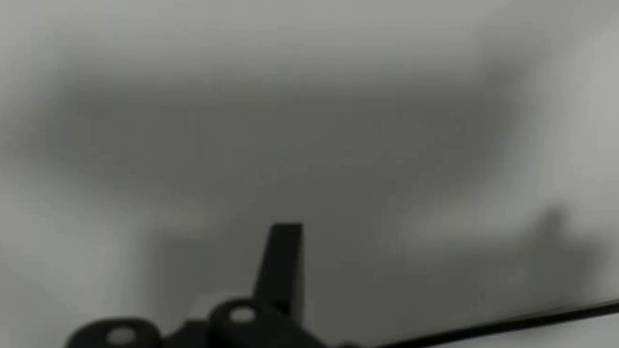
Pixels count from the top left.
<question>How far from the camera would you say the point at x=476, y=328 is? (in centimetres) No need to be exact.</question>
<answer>roughly 26 cm</answer>
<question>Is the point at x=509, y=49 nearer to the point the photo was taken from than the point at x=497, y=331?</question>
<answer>yes</answer>
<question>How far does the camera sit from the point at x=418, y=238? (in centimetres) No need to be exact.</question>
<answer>roughly 24 cm</answer>
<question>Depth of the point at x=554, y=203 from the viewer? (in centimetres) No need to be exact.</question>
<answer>roughly 23 cm</answer>
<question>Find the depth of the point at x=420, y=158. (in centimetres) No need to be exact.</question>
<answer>roughly 21 cm</answer>
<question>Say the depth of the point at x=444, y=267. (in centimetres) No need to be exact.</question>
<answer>roughly 24 cm</answer>
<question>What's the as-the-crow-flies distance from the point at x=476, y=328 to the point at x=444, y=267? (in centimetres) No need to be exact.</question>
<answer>roughly 4 cm</answer>
